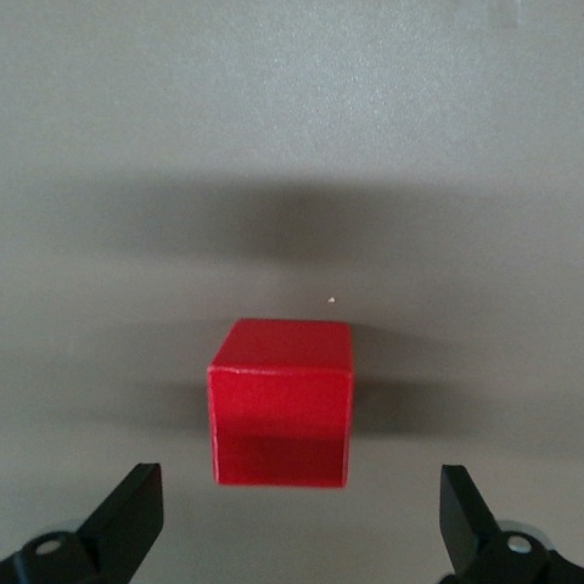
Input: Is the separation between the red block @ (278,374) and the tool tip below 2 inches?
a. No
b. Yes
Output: b
